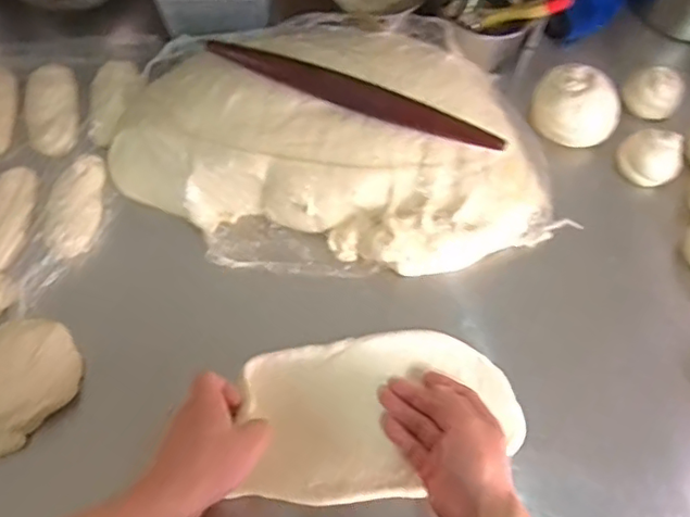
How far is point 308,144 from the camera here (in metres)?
0.669

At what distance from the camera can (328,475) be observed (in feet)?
1.944

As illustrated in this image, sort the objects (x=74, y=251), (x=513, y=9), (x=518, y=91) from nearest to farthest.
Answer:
(x=74, y=251) → (x=513, y=9) → (x=518, y=91)

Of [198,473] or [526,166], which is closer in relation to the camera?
[198,473]

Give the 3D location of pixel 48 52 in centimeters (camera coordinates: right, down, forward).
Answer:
(-38.1, -26.5, 81.6)

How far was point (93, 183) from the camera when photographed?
72.2 cm

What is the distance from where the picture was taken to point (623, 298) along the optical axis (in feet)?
2.616

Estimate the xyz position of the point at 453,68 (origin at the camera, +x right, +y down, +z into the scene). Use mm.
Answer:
(124, -216, 713)

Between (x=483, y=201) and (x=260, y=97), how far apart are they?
0.874 ft

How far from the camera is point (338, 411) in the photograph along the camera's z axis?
61.9 centimetres

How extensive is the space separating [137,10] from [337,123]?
37.9 cm

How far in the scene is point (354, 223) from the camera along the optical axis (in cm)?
67.7

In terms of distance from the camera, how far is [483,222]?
657mm

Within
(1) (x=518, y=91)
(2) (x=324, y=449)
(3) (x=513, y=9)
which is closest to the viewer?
(2) (x=324, y=449)

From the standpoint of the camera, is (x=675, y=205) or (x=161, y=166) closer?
(x=161, y=166)

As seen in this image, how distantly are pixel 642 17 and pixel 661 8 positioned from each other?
2.5 centimetres

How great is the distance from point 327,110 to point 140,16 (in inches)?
14.20

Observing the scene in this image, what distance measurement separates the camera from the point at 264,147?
26.10 inches

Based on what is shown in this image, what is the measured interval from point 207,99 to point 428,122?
24.9 centimetres

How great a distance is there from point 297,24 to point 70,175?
32.0 cm

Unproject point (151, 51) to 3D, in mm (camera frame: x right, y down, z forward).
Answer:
(-239, -256, 783)

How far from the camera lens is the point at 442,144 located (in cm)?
67.1

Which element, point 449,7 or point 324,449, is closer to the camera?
point 324,449
